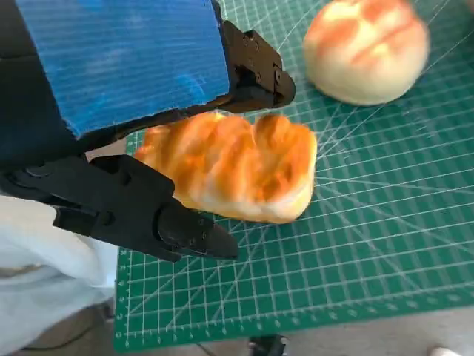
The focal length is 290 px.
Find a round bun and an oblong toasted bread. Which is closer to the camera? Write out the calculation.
Round bun: at (366, 48), depth ≈ 16.9 cm
Oblong toasted bread: at (237, 167), depth ≈ 13.7 cm
Depths: 13.7 < 16.9
Answer: oblong toasted bread
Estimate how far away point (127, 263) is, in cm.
18.7
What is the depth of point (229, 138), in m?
0.143
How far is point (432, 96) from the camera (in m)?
0.191
